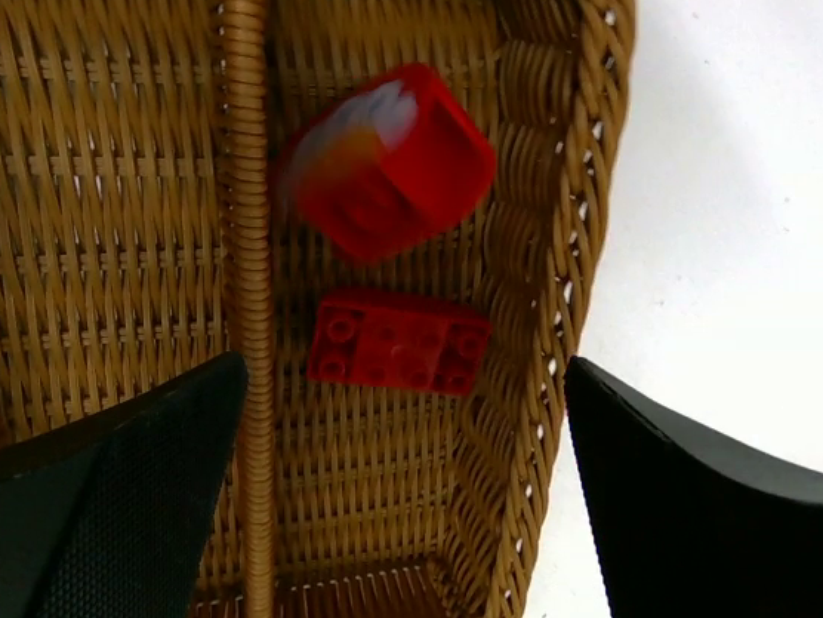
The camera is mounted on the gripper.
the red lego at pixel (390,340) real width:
3.3 cm.
